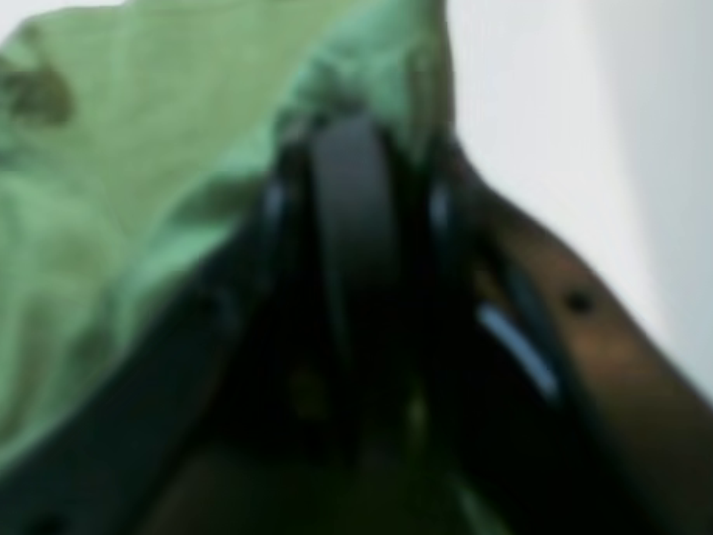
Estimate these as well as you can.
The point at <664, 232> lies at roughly 12.2 inches from the camera.
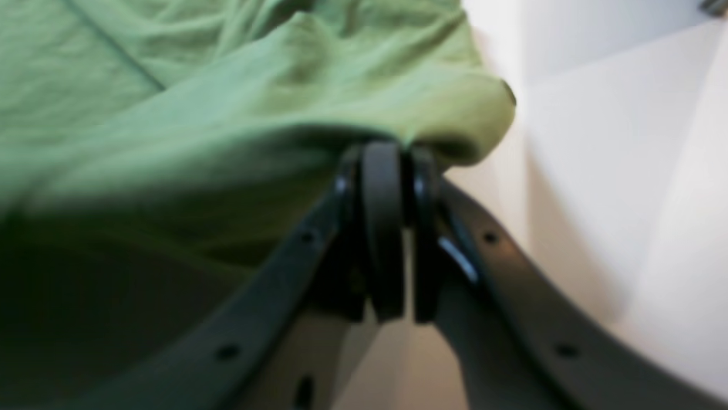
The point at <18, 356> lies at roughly 9.5 inches from the camera.
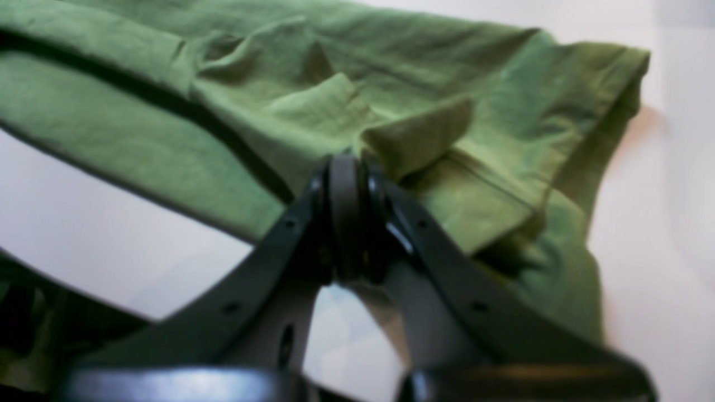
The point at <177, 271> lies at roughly 6.9 inches from the camera.
